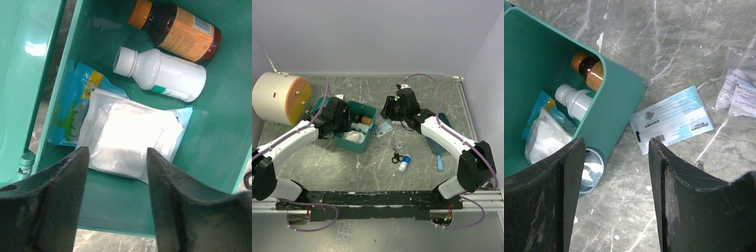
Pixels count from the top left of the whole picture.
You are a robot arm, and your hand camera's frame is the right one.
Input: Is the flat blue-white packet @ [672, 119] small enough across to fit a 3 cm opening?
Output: No
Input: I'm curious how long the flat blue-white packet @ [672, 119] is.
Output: Roughly 10.0 cm.
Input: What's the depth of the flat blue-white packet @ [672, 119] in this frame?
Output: Approximately 28.8 cm.
